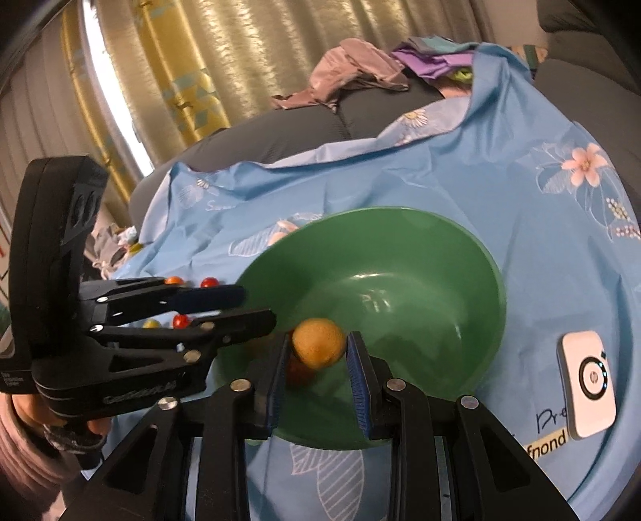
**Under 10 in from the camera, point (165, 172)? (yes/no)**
No

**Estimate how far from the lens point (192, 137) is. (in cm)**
The camera is 87.9 cm from point (192, 137).

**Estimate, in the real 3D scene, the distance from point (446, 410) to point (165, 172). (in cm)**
About 83.7 cm apart.

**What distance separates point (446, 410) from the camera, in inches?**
I'd estimate 2.5 in.

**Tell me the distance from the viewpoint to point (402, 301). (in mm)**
Close to 223 mm.

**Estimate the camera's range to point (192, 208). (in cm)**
Estimated at 60.0 cm.

